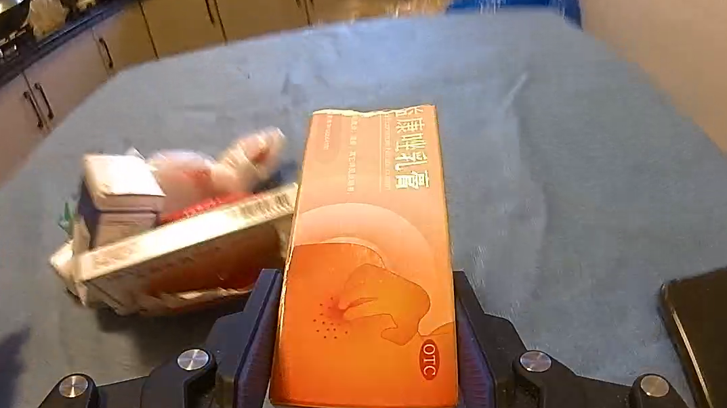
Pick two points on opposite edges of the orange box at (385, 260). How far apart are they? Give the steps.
Real size ≈ 4.3 cm
Opposite edges: (286, 265), (450, 258)
Apparent size = sqrt((450 - 286)^2 + (265 - 258)^2) = 164 px
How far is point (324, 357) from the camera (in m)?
0.091
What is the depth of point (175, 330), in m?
0.189
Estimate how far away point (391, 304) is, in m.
0.099
